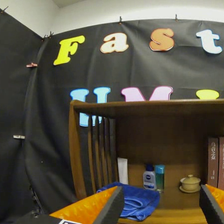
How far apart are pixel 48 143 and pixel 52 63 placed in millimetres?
771

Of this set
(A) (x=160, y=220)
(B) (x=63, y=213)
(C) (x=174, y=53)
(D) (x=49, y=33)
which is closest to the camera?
(B) (x=63, y=213)

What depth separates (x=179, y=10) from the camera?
1.350m

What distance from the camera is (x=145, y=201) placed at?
0.415m

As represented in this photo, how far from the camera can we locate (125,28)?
134.2cm

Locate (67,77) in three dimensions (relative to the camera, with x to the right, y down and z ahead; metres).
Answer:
(-0.378, -0.316, 1.284)

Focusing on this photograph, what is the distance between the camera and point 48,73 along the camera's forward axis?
4.368 feet

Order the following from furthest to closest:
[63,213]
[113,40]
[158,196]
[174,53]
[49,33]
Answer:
[49,33], [113,40], [174,53], [158,196], [63,213]

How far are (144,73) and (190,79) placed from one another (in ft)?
1.117

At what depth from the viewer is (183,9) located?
52.91 inches

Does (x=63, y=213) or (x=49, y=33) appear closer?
(x=63, y=213)

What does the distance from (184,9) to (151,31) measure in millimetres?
644

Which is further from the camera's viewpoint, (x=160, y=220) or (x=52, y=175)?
(x=52, y=175)

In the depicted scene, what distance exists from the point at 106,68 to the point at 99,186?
981 mm

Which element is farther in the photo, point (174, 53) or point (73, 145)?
point (174, 53)

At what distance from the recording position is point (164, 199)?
0.499 m

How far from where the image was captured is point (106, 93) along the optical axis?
3.830 ft

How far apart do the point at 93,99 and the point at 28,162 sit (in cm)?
80.5

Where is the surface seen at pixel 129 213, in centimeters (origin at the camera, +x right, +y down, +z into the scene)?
(2.5, 33.3, 38.2)

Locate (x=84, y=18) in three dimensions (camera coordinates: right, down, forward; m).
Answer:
(-0.429, -1.246, 1.620)

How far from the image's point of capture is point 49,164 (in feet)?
3.982

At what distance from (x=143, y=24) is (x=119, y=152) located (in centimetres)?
131.6

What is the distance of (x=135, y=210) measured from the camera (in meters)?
0.391
